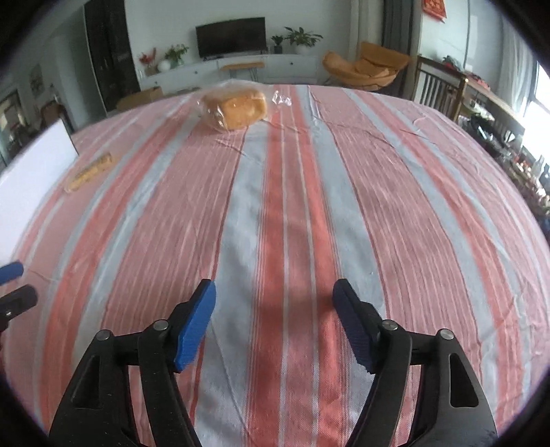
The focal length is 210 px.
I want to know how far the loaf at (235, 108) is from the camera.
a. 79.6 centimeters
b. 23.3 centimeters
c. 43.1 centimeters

b

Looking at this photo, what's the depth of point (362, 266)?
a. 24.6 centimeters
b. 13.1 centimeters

b

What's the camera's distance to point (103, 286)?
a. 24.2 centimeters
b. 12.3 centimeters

b

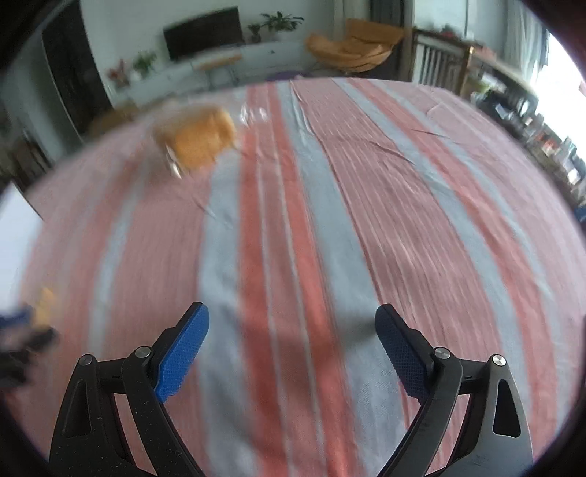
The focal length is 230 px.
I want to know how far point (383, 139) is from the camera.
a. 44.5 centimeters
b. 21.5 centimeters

b

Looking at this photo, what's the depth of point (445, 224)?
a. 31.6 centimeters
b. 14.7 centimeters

b

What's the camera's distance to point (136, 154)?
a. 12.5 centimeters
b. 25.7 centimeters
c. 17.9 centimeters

b

